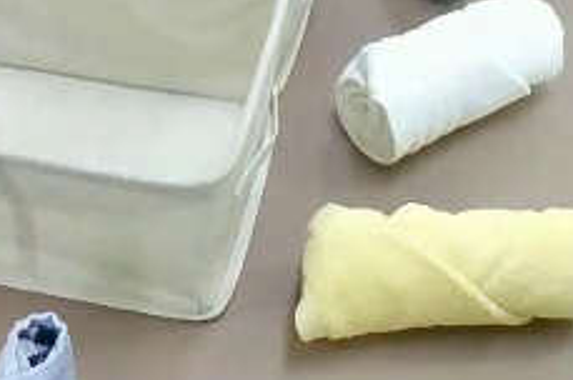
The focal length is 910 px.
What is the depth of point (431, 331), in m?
0.633
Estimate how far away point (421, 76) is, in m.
0.679
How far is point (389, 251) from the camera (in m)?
0.572
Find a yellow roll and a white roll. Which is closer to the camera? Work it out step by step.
Yellow roll: at (416, 268), depth ≈ 57.3 cm
White roll: at (416, 86), depth ≈ 67.3 cm
Depths: 57.3 < 67.3
Closer to the camera: yellow roll
